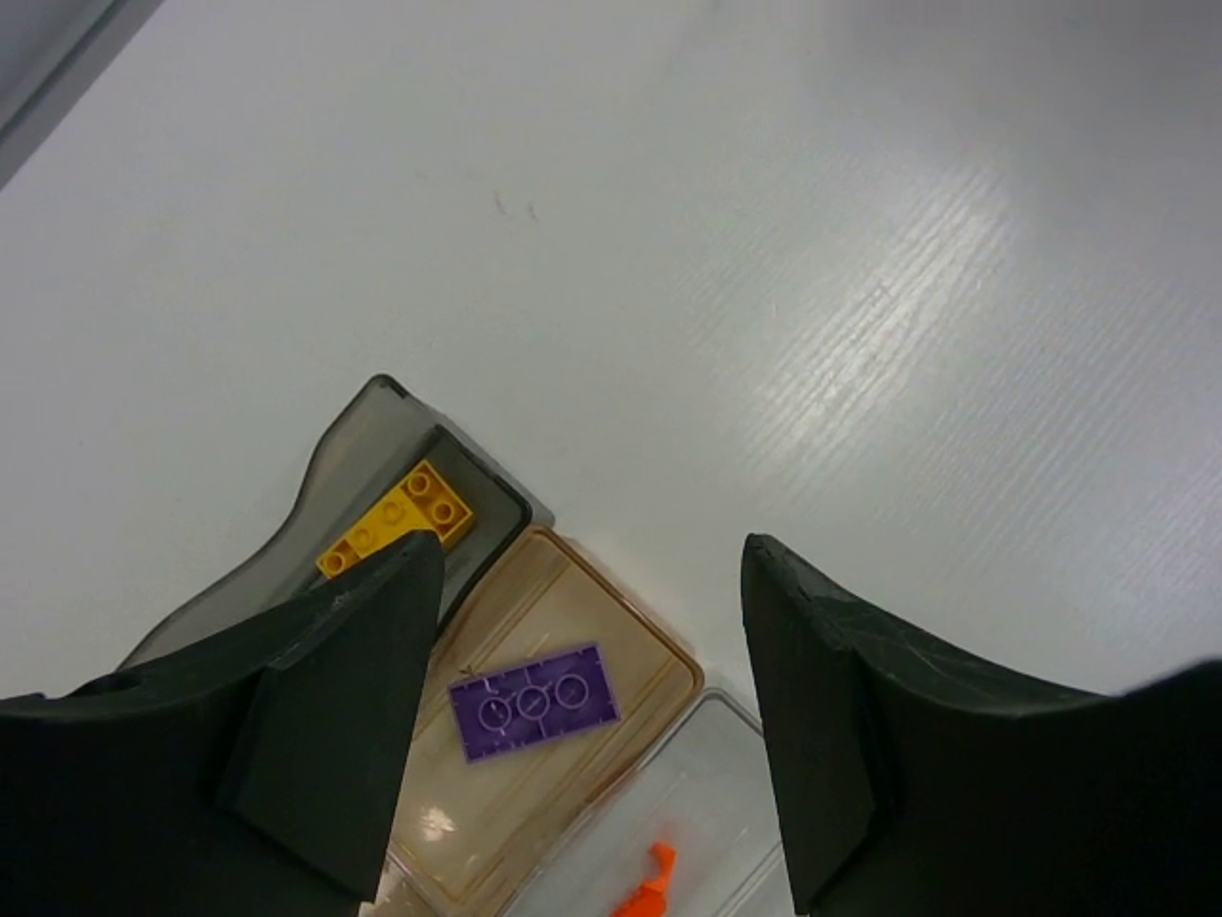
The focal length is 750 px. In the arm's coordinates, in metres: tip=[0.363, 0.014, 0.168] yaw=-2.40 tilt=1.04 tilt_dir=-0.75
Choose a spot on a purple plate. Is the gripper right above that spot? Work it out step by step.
Purple plate: pixel (548, 698)
Going straight down, the gripper lands at: (659, 568)
Offset right in the image ~ -0.041 m
Offset up in the image ~ -0.051 m
Image right, in the arm's axes = (cos(yaw), sin(yaw)) = (cos(-2.40), sin(-2.40)) = (-0.737, -0.675)
Image up, in the arm's axes = (-sin(yaw), cos(yaw)) = (0.675, -0.737)
Move = offset right * image right + offset up * image up = -0.041 * (-0.737, -0.675) + (-0.051) * (0.675, -0.737) = (-0.004, 0.065) m
Goal = tip + move = (0.363, 0.014) + (-0.004, 0.065) = (0.359, 0.079) m
Length of the move = sqrt((-0.004)**2 + 0.065**2) = 0.065 m
Lined up (within 0.02 m)? 0.065 >= 0.02, so no
